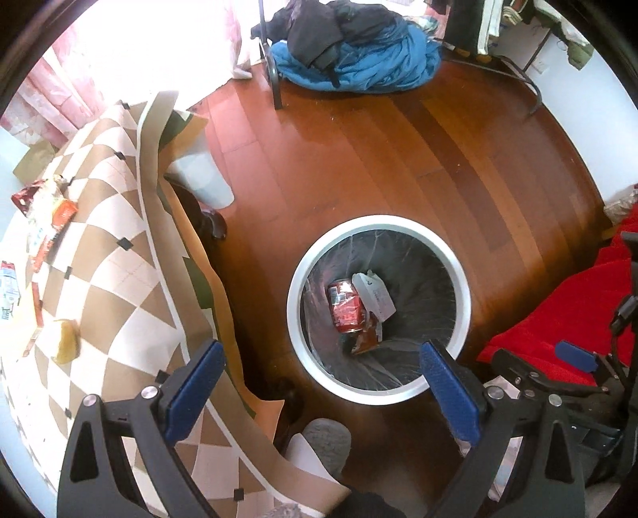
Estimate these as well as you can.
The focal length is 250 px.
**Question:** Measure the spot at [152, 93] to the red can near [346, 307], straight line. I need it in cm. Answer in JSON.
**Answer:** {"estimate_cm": 54.4}

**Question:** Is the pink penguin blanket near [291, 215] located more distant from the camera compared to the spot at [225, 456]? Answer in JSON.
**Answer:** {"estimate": null}

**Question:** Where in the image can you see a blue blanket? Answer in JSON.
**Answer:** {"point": [359, 68]}

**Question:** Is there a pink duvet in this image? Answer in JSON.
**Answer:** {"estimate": false}

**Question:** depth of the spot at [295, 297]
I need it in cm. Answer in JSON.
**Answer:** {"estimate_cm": 29.9}

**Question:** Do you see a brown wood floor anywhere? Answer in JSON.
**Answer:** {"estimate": true}

